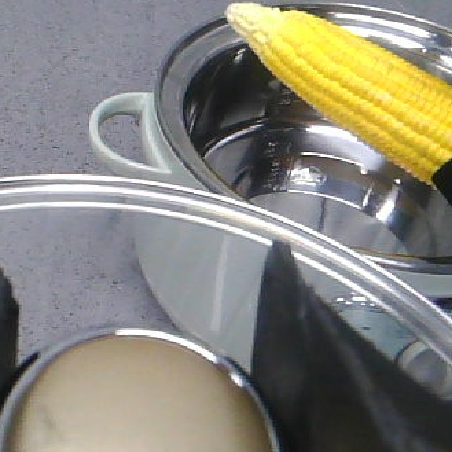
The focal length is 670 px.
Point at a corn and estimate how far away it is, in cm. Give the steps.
Position in the image: (407, 113)
Edges: (329, 117), (375, 44)
Span in the image = √((375 - 329)² + (117 - 44)²) = 86 px
Physical span ≈ 4.4 cm
Distance = focal length × physical span / span in the image = 670 × 4.4 / 86 = 34.3 cm
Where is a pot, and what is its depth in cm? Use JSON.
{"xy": [227, 131], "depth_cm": 45.8}
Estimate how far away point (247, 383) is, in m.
0.103
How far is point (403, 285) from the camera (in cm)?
18.1
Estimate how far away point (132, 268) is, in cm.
44.2
